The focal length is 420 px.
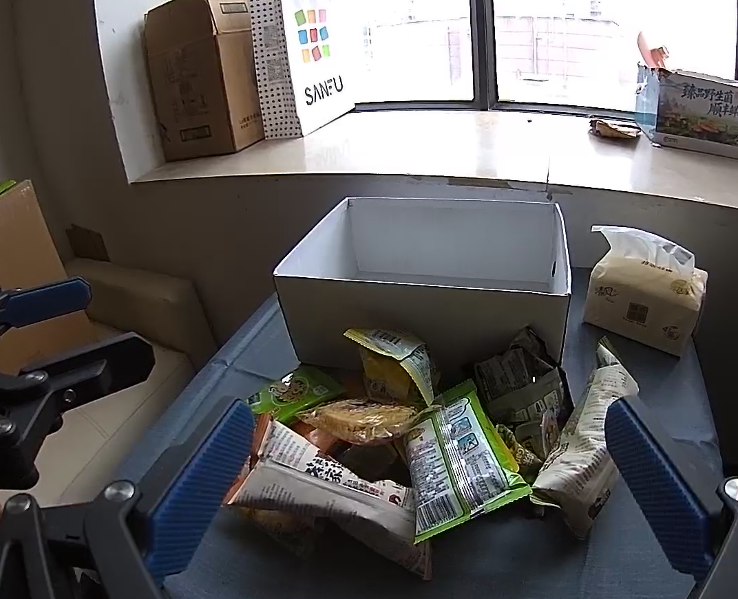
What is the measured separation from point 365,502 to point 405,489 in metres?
0.034

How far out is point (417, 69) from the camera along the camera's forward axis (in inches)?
41.18

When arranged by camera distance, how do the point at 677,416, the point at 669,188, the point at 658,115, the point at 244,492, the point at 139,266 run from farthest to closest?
the point at 139,266, the point at 658,115, the point at 669,188, the point at 677,416, the point at 244,492

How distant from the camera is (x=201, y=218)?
83.5 cm

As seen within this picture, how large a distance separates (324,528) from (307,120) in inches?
34.70

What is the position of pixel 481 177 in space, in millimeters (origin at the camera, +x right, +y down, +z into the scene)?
(157, -173, 566)

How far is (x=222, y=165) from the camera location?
83.0cm

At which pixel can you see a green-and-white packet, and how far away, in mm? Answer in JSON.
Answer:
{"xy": [458, 458], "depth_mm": 279}

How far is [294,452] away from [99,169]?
100.3 centimetres

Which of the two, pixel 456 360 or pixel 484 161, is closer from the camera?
pixel 456 360

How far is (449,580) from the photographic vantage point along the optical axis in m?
0.263

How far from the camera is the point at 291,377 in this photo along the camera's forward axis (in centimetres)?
44.9

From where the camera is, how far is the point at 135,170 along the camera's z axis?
900 mm

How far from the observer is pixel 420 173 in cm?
60.5

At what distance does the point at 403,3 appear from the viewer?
94.3cm

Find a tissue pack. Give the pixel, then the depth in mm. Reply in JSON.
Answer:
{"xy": [644, 296], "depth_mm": 392}

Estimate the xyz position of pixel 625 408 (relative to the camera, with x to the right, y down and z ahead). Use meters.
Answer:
(0.067, 0.030, 0.095)

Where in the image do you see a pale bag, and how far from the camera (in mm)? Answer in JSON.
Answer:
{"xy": [585, 444], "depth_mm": 284}

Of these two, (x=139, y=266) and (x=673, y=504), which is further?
(x=139, y=266)

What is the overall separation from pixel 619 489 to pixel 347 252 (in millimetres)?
456
